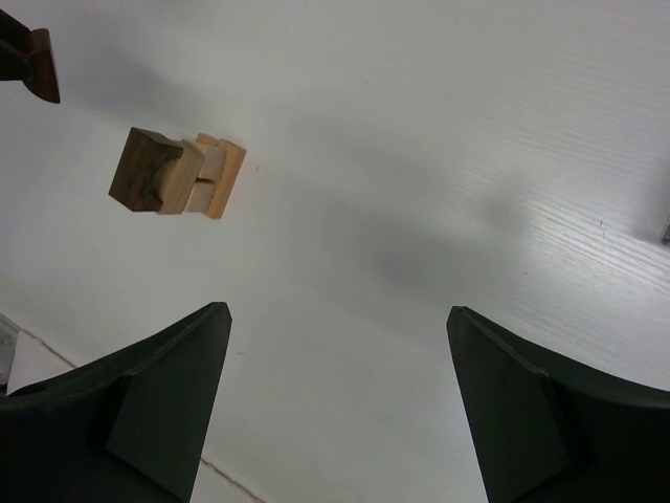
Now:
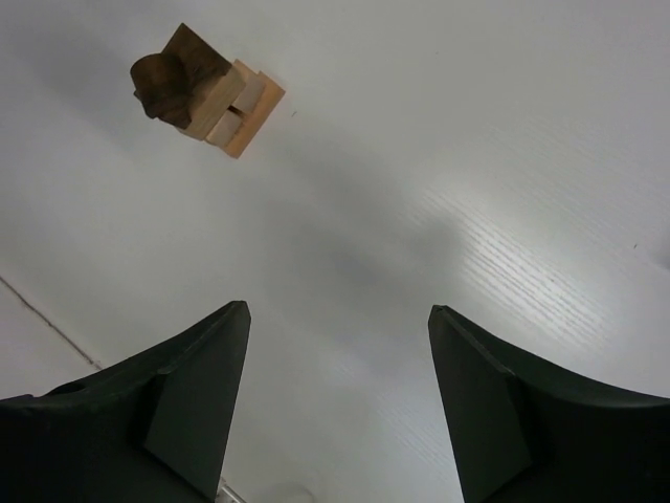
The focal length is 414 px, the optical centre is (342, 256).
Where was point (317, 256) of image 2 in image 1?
[306, 291]
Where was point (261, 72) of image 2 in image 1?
[221, 139]
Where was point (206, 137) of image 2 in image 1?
[184, 210]
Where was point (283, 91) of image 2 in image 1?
[244, 150]
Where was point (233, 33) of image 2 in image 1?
[193, 109]
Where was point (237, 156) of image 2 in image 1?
[219, 216]
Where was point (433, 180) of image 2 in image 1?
[391, 200]
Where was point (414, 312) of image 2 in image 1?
[402, 327]
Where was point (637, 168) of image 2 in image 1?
[584, 143]
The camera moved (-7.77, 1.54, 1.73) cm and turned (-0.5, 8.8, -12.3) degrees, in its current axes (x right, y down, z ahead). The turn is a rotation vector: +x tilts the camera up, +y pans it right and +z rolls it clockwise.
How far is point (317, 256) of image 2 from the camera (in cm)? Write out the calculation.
In image 1: (306, 291)
Lens distortion: small
Without the rotation = (306, 291) rotated by (0.5, -8.8, 12.3) degrees = (235, 273)
Disparity in x = 235 - 317 = -82 px
Pixels from centre = 235 - 342 = -107 px
Depth = (focal length × move right - pixels from centre × move ahead) / disparity = (414 × (-7.77) - (-107) × 1.73) / (-82) = (-3216.78 - (-185.11)) / (-82) = -3031.67 / (-82) = 37.0 cm
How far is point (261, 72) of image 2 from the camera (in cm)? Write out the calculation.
In image 1: (221, 139)
Lens distortion: small
Without the rotation = (221, 139) rotated by (0.5, -8.8, 12.3) degrees = (179, 97)
Disparity in x = 179 - 261 = -82 px
Pixels from centre = 179 - 342 = -163 px
Depth = (focal length × move right - pixels from centre × move ahead) / disparity = (414 × (-7.77) - (-163) × 1.73) / (-82) = (-3216.78 - (-281.99)) / (-82) = -2934.79 / (-82) = 35.8 cm
